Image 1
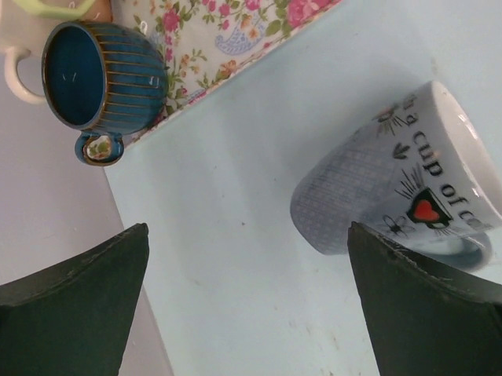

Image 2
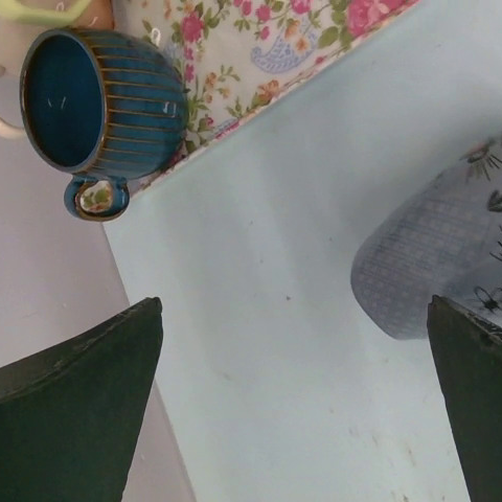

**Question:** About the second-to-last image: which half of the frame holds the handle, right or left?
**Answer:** Left

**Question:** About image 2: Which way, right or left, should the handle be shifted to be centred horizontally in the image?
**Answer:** Right

